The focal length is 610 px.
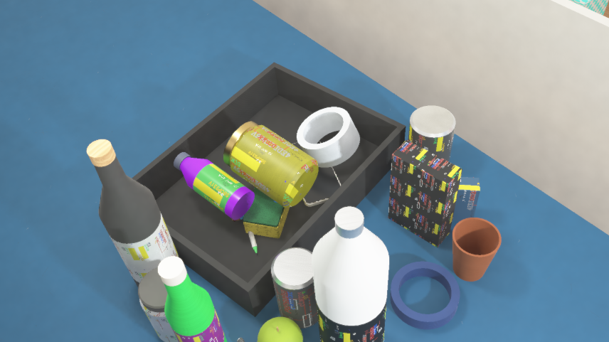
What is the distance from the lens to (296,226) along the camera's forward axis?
100.5 centimetres

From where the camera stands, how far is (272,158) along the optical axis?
0.92 m

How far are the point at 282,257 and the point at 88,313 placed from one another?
13.14 inches

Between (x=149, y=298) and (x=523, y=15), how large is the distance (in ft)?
2.63

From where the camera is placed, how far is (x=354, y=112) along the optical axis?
3.578ft

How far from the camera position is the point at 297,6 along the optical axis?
166.5 cm

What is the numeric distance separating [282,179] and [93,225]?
36.1 cm

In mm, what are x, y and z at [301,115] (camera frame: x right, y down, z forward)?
(-6, -107, 1175)

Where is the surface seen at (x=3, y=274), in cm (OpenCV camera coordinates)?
(-49.0, 16.8, 98.7)

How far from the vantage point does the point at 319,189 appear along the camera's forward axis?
104.2 cm

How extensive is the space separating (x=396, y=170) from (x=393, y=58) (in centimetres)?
61.8

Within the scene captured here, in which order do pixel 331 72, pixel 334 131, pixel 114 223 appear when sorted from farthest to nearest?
1. pixel 331 72
2. pixel 334 131
3. pixel 114 223

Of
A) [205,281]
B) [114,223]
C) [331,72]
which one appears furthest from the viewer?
[331,72]

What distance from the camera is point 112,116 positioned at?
1.21 metres

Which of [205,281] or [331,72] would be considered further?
[331,72]

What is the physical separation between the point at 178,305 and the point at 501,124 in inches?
32.95

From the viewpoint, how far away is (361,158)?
109.3 cm

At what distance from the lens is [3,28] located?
4.732 feet

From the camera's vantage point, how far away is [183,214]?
1038 mm

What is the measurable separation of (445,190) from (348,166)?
0.26m

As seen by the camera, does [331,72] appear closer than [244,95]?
No

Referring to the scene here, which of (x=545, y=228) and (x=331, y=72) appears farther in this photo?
(x=331, y=72)

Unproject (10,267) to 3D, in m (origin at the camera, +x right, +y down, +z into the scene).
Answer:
(-0.483, 0.159, 0.994)
